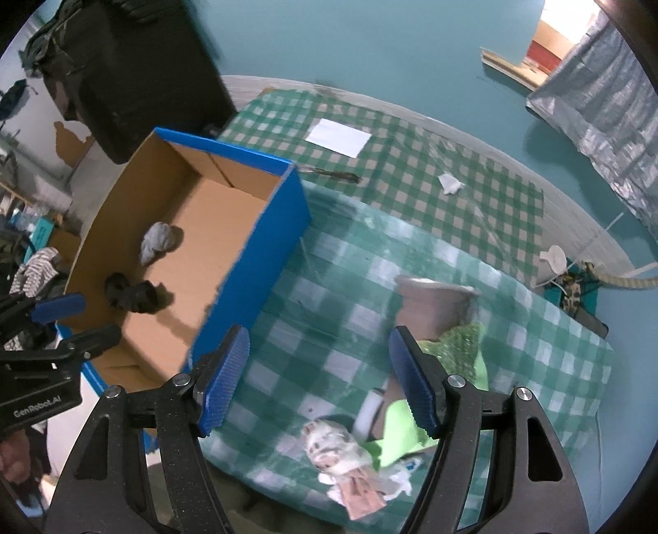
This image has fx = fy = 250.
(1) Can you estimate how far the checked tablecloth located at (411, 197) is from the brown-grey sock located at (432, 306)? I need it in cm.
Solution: My estimate is 53.3 cm.
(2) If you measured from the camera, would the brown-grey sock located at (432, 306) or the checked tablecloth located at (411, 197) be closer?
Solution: The brown-grey sock is the nearer one.
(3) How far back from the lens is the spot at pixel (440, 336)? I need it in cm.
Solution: Maybe 20.0 cm.
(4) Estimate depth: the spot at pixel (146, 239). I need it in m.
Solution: Roughly 0.294 m.
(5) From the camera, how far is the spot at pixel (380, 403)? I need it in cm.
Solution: Depth: 23.6 cm.
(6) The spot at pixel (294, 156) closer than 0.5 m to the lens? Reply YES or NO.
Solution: NO
